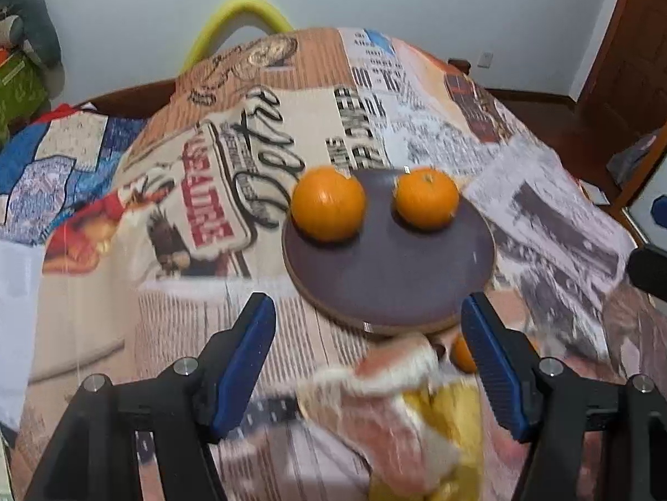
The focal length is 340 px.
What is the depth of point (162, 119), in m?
0.50
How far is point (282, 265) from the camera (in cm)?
28.0
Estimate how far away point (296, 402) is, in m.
0.20
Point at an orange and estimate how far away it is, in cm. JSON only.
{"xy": [327, 207], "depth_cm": 27.9}
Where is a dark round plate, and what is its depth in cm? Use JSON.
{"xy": [392, 280], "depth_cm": 28.9}
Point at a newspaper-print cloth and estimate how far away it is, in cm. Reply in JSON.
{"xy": [161, 265], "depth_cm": 25.0}
